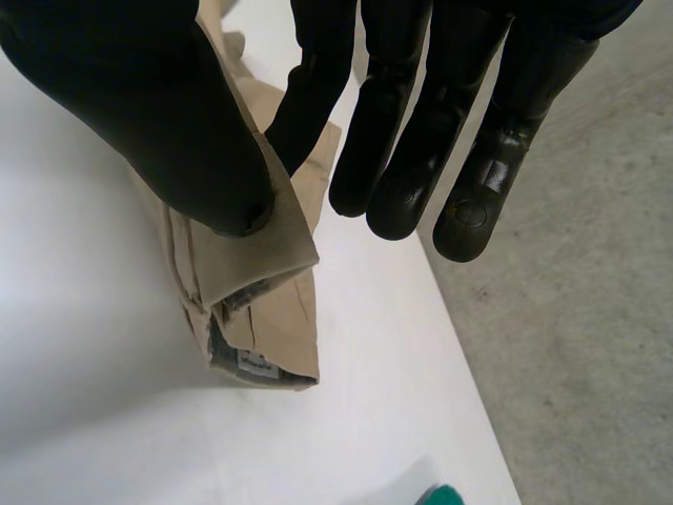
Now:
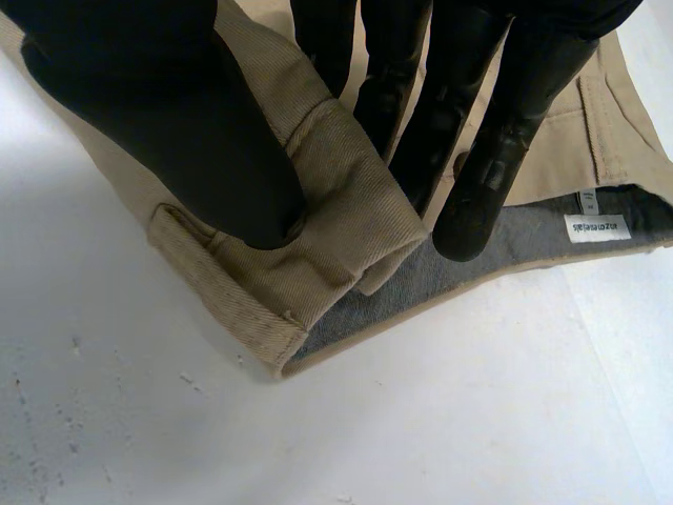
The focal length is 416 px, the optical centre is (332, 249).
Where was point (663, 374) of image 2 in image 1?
out of view
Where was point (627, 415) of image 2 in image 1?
out of view
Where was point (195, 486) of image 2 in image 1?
out of view
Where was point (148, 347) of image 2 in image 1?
out of view
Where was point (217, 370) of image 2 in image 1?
out of view
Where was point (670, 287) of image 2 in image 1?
[320, 449]
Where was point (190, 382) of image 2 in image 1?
out of view
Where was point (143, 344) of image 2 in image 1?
out of view
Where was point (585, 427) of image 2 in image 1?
out of view
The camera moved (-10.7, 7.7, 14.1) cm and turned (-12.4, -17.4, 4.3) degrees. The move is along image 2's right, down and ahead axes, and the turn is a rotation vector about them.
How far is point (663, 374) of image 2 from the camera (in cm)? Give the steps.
Same point in image 1: out of view, so can't triangulate
Estimated depth ~ 25.0 cm
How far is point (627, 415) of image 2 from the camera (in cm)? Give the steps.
Same point in image 1: out of view, so can't triangulate
Estimated depth ~ 22.0 cm
